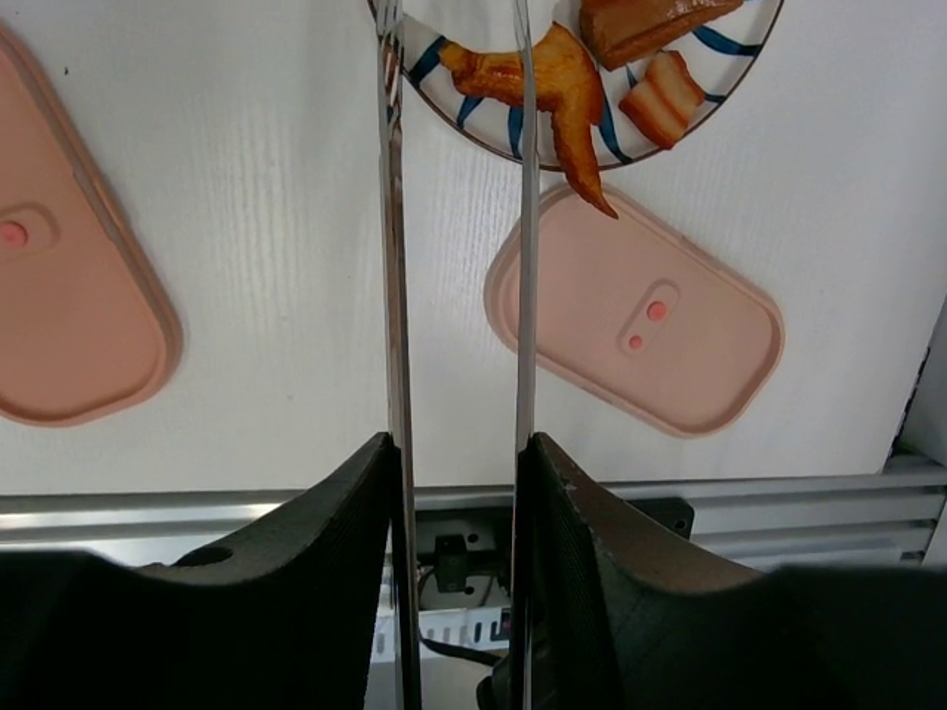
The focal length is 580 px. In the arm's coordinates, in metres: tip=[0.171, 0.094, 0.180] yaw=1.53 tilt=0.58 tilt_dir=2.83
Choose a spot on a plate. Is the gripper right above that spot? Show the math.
Plate: at (721, 51)
Going straight down, the gripper lands at: (408, 299)
Error right in the image ≈ 0.156 m
Error up in the image ≈ 0.123 m
Image right, in the arm's axes = (cos(yaw), sin(yaw)) = (cos(1.53), sin(1.53)) = (0.041, 0.999)
Image up, in the arm's axes = (-sin(yaw), cos(yaw)) = (-0.999, 0.041)
Move = error right × image right + error up × image up = 0.156 × (0.041, 0.999) + 0.123 × (-0.999, 0.041) = (-0.116, 0.161) m
Goal = tip + move = (0.171, 0.094) + (-0.116, 0.161) = (0.055, 0.255) m
Distance to move = √((-0.116)² + 0.161²) = 0.198 m
Lined up (within 0.02 m)? 0.198 ≥ 0.02, so no
